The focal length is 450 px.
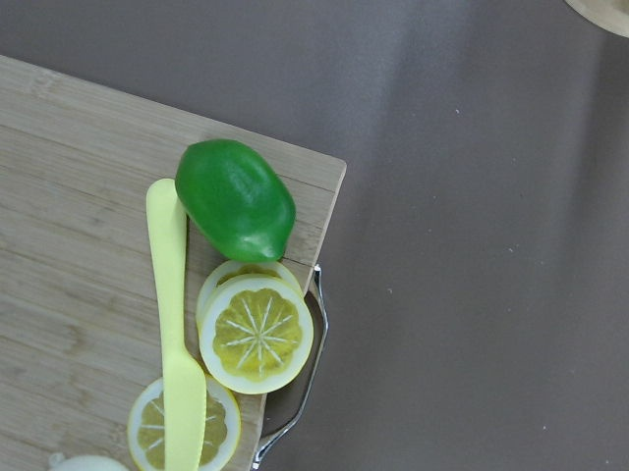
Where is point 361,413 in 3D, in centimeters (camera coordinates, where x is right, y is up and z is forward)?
(2.6, -10.2, 25.9)

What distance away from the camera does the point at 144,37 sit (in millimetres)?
291

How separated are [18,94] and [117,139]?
68 millimetres

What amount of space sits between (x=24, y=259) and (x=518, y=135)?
303 mm

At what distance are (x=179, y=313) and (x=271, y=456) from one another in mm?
96

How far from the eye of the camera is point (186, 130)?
0.882ft

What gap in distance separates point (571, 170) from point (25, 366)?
339 mm

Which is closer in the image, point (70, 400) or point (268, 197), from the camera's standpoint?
point (268, 197)

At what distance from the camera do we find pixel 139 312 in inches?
9.93

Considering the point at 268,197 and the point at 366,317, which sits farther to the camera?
the point at 366,317

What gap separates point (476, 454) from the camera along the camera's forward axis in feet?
0.839

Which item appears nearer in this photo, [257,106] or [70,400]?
[70,400]

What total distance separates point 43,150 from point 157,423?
0.558 feet

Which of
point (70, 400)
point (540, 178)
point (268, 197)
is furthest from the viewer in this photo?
point (540, 178)

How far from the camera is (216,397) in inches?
9.46

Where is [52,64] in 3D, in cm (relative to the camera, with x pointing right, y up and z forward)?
(-16.7, 10.8, 28.8)

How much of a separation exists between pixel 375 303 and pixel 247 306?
78 mm

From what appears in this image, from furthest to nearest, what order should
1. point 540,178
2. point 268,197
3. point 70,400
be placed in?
point 540,178 → point 70,400 → point 268,197

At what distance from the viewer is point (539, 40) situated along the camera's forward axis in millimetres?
292

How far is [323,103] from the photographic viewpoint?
0.935 ft

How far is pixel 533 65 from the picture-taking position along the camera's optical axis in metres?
0.290

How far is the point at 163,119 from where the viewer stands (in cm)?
27.0

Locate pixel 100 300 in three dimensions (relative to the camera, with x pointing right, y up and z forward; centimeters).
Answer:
(-12.0, -3.7, 25.4)
